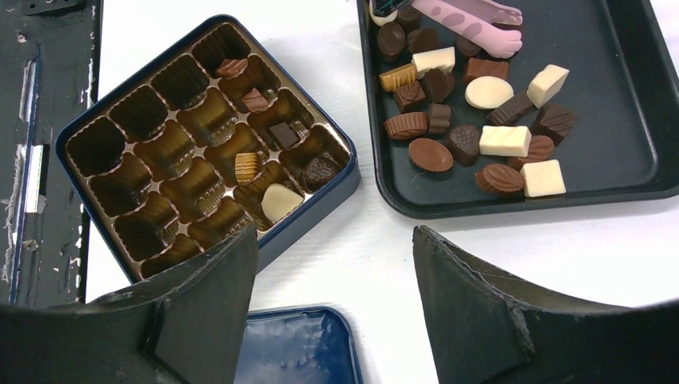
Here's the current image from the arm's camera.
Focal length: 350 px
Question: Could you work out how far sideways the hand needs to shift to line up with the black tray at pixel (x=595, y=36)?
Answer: Best guess: 23.4 centimetres to the right.

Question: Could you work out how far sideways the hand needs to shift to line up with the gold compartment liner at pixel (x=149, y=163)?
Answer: Best guess: 15.5 centimetres to the left.

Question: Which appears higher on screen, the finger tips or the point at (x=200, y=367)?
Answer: In the image, the finger tips appear higher than the point at (x=200, y=367).

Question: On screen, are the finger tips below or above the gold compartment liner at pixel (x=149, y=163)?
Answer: In the shot, the finger tips are below the gold compartment liner at pixel (x=149, y=163).

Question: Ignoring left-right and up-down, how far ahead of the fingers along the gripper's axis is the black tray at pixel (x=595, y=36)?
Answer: Roughly 22.4 centimetres.

